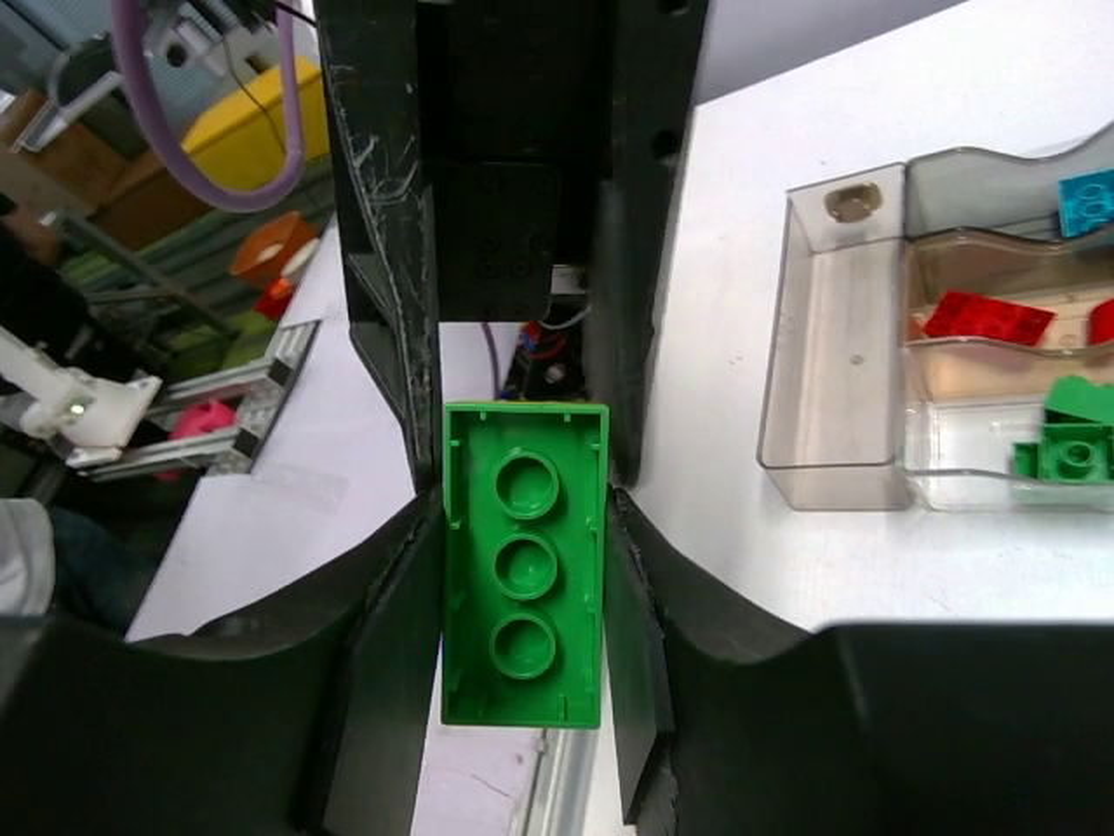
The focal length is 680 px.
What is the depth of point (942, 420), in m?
0.415
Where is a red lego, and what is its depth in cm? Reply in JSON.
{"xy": [965, 314], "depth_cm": 41.9}
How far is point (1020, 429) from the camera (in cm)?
38.8
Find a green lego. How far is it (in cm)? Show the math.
Pixel: (524, 462)
Edge pixels: (518, 726), (527, 403)
Span in the image = √((527 - 518)² + (726 - 403)²) = 323 px
True span ≈ 6.4 cm
Depth = focal length × true span / span in the image = 680 × 6.4 / 323 = 13.5 cm
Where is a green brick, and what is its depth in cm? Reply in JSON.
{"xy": [1076, 401], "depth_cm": 34.6}
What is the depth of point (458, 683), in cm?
13.4
